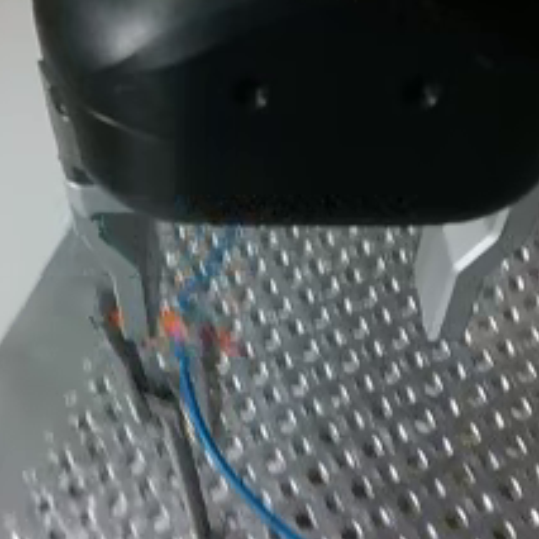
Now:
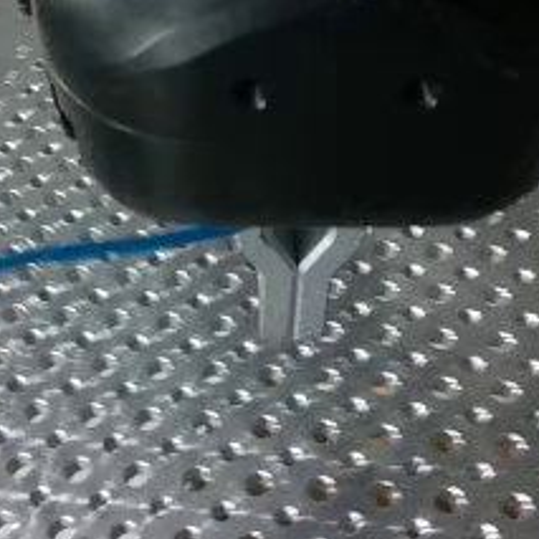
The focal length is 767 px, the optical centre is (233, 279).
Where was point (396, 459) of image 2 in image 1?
[471, 448]
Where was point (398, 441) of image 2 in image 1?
[475, 437]
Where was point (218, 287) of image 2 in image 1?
[360, 299]
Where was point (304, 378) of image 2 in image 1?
[414, 378]
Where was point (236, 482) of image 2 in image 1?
[353, 440]
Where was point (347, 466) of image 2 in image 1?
[434, 446]
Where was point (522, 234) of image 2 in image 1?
out of view
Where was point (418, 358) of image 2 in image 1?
[502, 381]
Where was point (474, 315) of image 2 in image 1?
out of view
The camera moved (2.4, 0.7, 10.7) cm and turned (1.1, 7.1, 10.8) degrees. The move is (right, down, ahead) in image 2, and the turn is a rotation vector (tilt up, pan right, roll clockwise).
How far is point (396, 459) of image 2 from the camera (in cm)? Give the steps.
Match in image 1: (471, 448)
Lens distortion: small
Without the rotation = (471, 448) rotated by (-1.1, -7.1, -10.8) degrees = (399, 420)
Disparity in y = 420 - 459 = -39 px
Pixels from centre = 420 - 279 = 141 px
Depth = (focal length * move down - pixels from centre * move ahead) / disparity = (767 * 0.7 - 141 * 10.7) / (-39) = (536.9 - 1508.7) / (-39) = -971.8 / (-39) = 24.9 cm
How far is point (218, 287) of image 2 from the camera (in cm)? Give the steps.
Match in image 1: (360, 299)
Lens distortion: small
Without the rotation = (360, 299) rotated by (-1.1, -7.1, -10.8) degrees = (267, 298)
Disparity in x = 267 - 218 = 49 px
Pixels from centre = 267 - 233 = 34 px
Depth = (focal length * move right - pixels from centre * move ahead) / disparity = (767 * 2.4 - 34 * 10.7) / 49 = (1840.8 - 363.8) / 49 = 1477 / 49 = 30.1 cm
